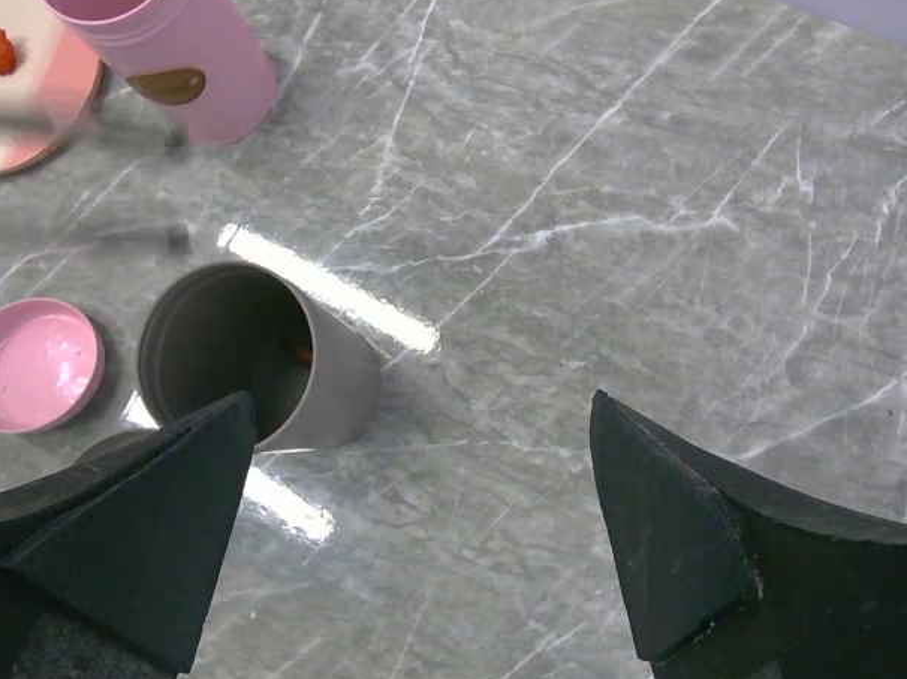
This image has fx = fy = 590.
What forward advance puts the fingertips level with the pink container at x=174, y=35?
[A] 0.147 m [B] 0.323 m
[B] 0.323 m
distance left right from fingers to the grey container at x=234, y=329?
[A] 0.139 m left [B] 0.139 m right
[A] 0.139 m left
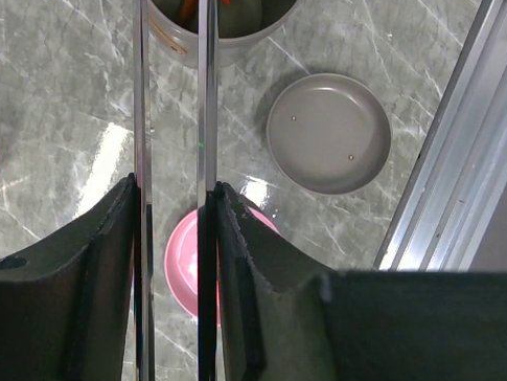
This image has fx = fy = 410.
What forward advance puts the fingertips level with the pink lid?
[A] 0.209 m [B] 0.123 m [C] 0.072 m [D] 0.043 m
[C] 0.072 m
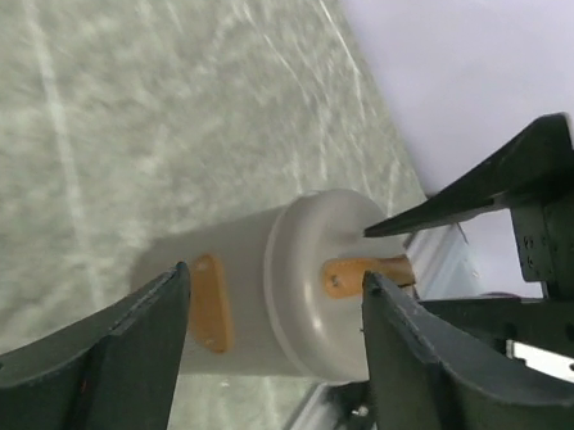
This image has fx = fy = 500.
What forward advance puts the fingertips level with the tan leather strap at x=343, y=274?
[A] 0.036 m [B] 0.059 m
[B] 0.059 m
